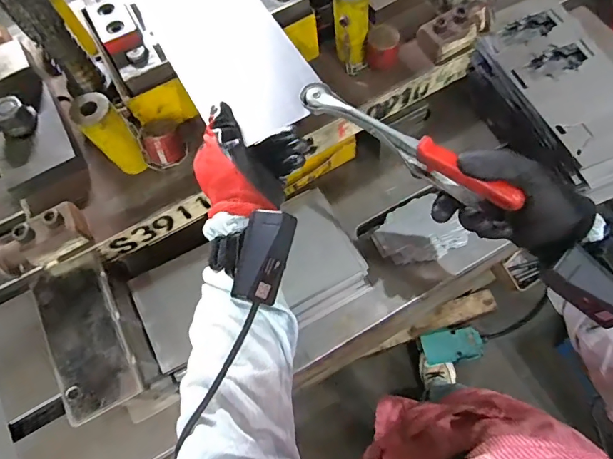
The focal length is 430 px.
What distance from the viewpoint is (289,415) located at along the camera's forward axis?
34.8 cm

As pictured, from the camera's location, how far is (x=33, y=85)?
21.61 inches

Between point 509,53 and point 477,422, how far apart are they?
49.6cm

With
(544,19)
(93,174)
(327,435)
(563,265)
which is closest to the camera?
(563,265)

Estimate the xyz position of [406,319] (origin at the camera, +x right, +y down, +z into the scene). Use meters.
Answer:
(0.324, 0.292, 1.353)

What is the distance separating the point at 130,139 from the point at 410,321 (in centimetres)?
109.6

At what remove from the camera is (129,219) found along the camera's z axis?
48.9 centimetres

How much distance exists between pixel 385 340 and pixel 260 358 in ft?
3.541

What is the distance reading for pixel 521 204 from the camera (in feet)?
1.022

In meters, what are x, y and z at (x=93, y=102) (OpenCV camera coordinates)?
(-0.209, -0.125, 0.441)

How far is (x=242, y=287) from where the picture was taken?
1.034 feet

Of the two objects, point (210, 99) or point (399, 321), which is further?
point (399, 321)

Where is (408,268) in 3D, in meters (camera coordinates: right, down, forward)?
(0.142, 0.054, 0.579)

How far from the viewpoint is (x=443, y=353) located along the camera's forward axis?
4.164 ft

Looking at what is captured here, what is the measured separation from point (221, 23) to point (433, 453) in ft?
1.748

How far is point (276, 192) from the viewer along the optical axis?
39.7cm

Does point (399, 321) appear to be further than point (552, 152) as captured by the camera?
Yes

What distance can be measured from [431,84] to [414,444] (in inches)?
17.78

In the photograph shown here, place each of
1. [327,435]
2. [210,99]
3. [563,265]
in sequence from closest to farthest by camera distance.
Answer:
1. [563,265]
2. [210,99]
3. [327,435]

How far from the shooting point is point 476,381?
51.14 inches

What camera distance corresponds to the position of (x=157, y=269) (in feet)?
1.783

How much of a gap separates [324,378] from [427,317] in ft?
1.258
